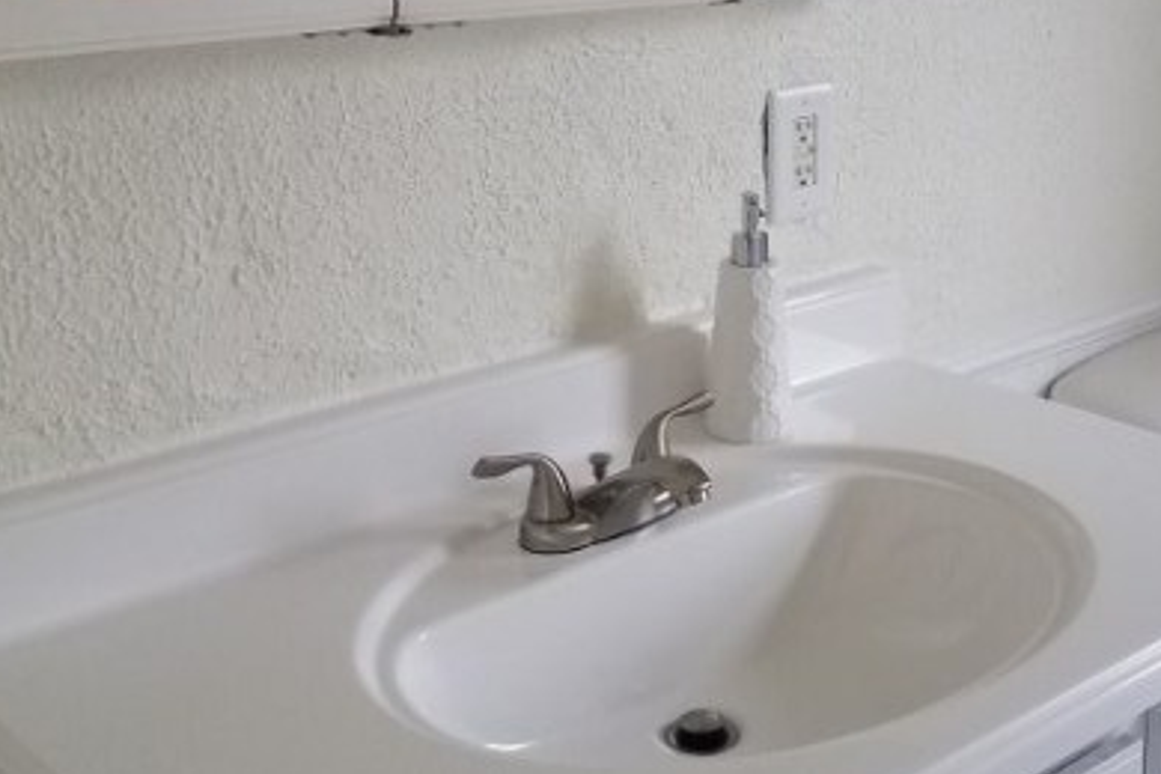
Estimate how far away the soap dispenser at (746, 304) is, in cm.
150.2
